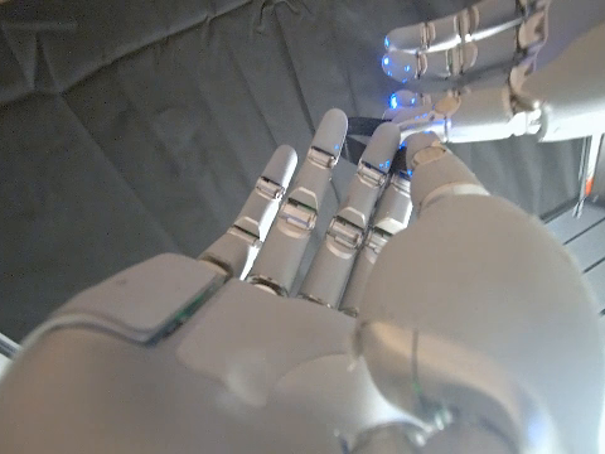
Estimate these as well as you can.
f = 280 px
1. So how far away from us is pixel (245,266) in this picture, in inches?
approx. 4.1 in
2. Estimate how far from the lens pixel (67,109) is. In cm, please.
approx. 50.6 cm
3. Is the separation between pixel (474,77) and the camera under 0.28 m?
yes
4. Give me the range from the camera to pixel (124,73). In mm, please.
approx. 507 mm
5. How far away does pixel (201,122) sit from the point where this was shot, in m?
approx. 0.556 m
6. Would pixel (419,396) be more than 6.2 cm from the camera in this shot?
no
